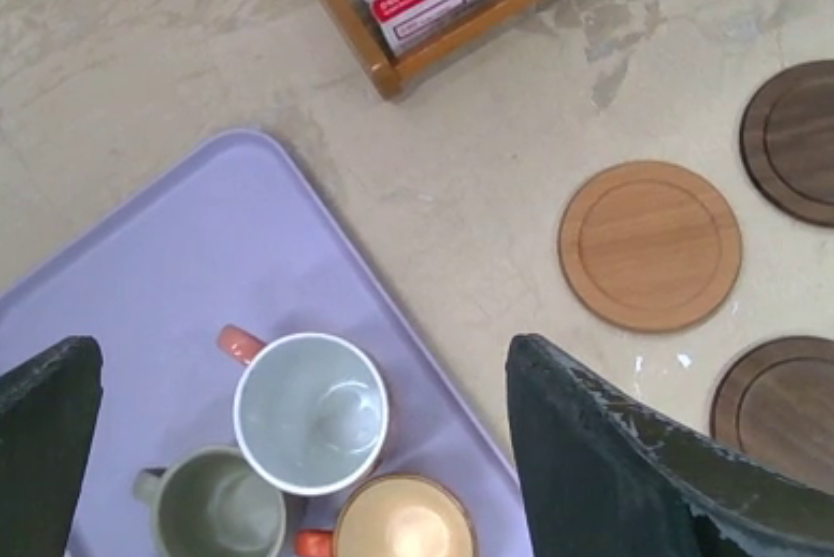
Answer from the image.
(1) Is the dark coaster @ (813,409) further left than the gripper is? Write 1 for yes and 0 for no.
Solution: 0
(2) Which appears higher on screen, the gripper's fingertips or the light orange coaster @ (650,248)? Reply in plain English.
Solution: In the 2D image, the light orange coaster @ (650,248) appears higher than the gripper's fingertips.
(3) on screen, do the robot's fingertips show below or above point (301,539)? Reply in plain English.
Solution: In the picture, the robot's fingertips are above point (301,539).
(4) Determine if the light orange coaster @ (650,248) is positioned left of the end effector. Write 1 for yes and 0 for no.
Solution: 0
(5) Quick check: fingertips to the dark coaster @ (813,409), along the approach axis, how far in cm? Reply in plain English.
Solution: 11.3 cm along the approach axis.
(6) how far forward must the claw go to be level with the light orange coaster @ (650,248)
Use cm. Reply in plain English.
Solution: Around 19.3 cm forward.
